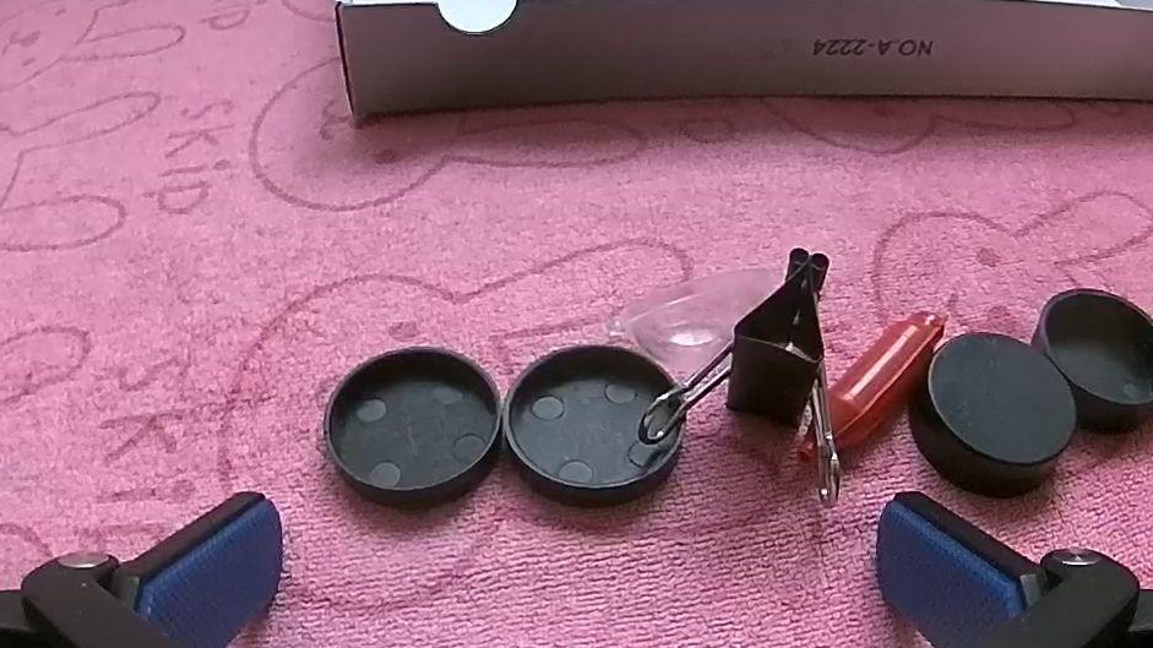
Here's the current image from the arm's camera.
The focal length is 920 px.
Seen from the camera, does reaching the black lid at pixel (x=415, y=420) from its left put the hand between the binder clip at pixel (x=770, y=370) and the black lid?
no
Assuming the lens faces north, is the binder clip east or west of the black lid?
east
